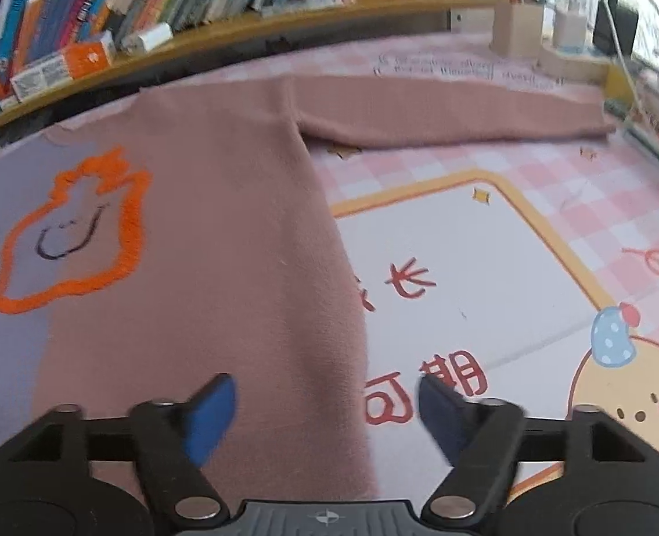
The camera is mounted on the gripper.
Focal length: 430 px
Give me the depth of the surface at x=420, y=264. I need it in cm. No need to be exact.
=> 24
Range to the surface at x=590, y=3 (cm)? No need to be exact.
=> 36
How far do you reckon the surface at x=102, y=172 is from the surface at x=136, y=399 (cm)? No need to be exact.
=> 23
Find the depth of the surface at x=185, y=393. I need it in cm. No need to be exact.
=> 19
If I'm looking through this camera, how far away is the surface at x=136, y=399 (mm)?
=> 190
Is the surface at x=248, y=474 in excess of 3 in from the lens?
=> Yes
